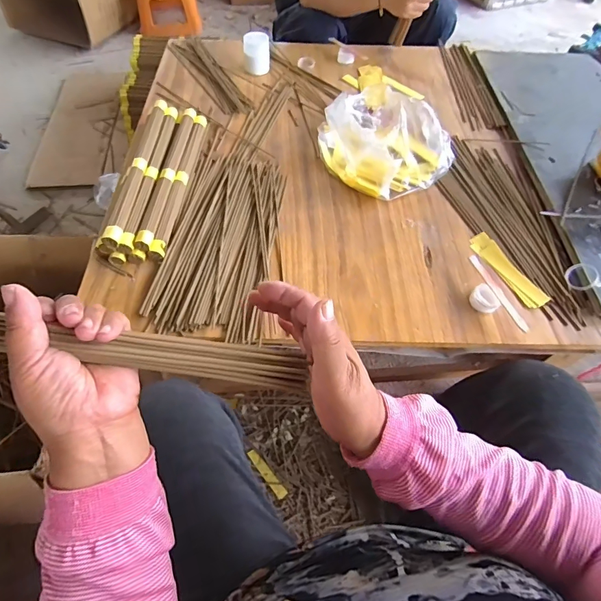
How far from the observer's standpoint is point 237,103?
2.413ft

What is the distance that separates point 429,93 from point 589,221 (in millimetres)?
404

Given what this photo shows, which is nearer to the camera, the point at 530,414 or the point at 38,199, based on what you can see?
the point at 530,414

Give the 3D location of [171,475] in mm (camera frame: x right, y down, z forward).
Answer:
(-137, 183, 417)

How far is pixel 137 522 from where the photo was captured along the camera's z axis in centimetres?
25.8

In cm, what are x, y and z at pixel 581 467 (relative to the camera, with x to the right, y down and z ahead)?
(30.2, 17.8, 45.1)

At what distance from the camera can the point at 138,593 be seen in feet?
0.843

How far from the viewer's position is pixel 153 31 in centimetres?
163.4

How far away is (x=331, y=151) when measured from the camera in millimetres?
673

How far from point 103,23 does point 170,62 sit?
3.673ft

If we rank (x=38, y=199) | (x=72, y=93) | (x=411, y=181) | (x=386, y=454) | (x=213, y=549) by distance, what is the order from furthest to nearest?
(x=72, y=93), (x=38, y=199), (x=411, y=181), (x=213, y=549), (x=386, y=454)

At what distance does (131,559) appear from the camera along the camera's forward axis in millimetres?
249

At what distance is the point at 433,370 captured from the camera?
0.735m

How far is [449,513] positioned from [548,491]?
0.069m

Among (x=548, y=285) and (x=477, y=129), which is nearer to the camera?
(x=548, y=285)

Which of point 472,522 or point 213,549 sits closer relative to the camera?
point 472,522

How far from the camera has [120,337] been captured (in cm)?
26.0

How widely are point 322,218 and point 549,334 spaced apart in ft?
1.153

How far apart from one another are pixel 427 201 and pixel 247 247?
0.314m

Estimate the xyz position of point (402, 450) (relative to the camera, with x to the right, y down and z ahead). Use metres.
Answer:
(0.068, 0.101, 0.276)

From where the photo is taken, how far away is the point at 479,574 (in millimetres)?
266

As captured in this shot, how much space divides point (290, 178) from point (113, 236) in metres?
0.302

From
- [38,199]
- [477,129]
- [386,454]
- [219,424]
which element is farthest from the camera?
[38,199]
